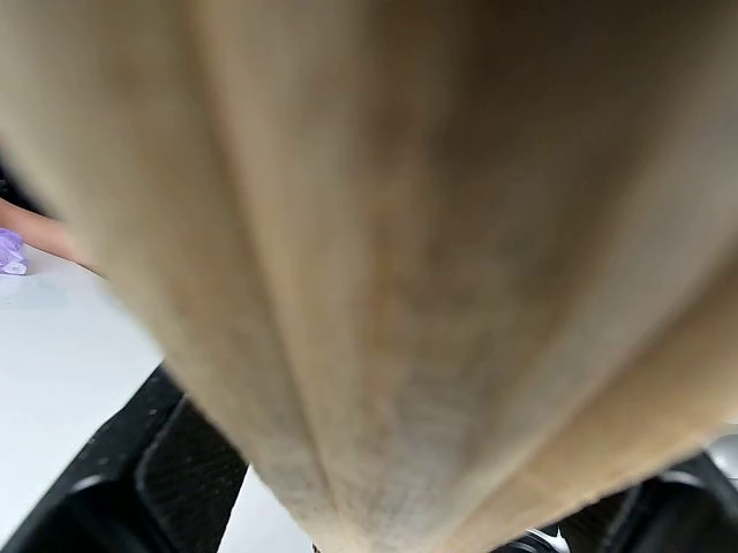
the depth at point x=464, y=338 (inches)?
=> 2.5
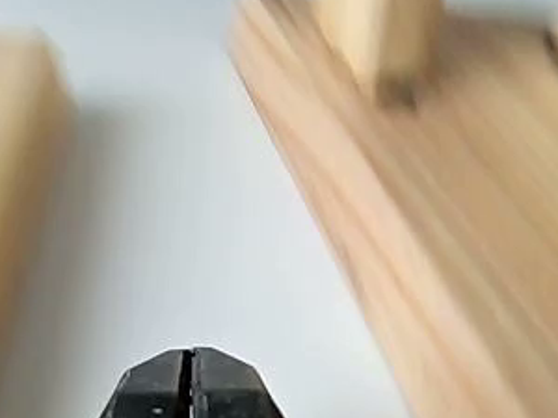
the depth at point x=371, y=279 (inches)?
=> 6.8
